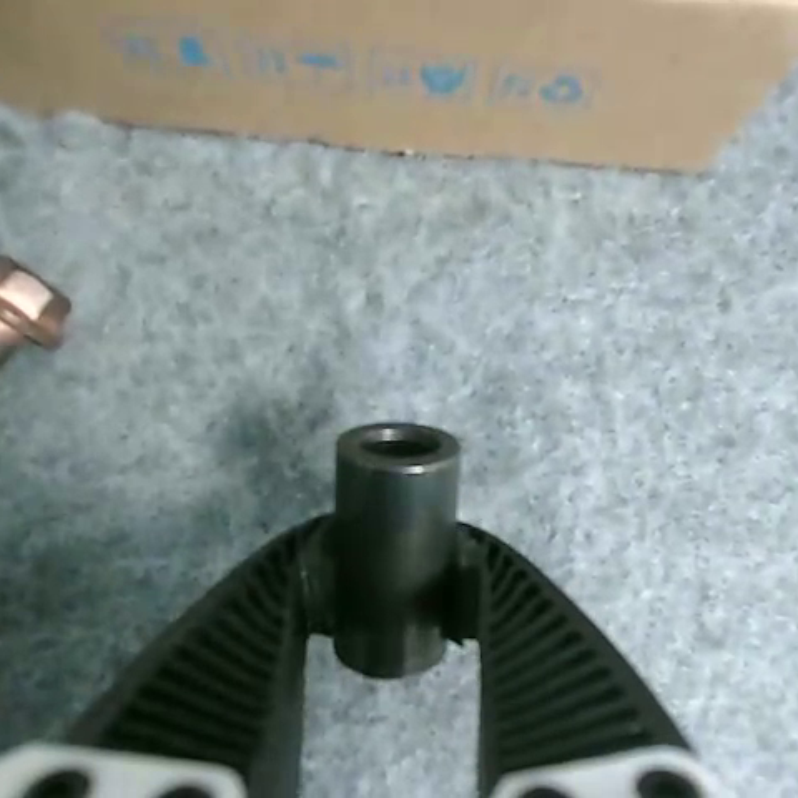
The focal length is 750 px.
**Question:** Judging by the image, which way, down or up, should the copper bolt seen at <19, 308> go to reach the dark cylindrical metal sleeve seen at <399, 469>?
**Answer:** down

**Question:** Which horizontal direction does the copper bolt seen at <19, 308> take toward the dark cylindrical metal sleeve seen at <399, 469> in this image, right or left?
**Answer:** right

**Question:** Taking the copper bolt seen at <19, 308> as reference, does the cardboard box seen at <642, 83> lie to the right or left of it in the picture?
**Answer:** right

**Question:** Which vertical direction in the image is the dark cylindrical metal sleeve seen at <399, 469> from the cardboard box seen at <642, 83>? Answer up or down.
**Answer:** down

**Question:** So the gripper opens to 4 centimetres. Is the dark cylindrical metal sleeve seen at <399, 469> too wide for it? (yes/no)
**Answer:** No.

